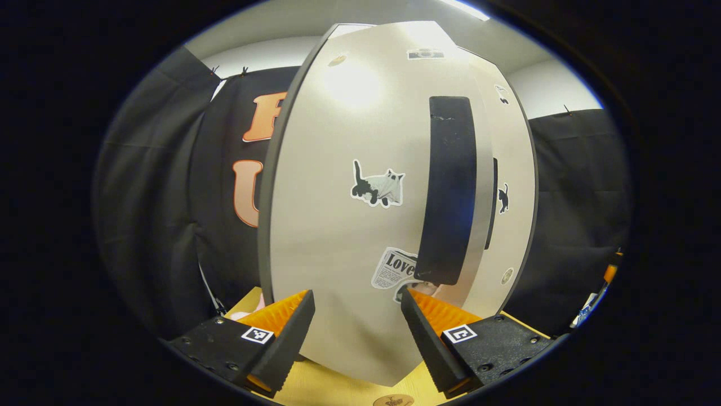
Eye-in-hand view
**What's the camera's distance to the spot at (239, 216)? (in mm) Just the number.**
664

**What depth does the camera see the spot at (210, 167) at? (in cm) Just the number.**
59.8

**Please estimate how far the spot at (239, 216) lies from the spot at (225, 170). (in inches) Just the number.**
9.9

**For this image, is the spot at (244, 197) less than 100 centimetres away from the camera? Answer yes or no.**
yes

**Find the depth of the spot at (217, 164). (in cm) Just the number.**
61.8

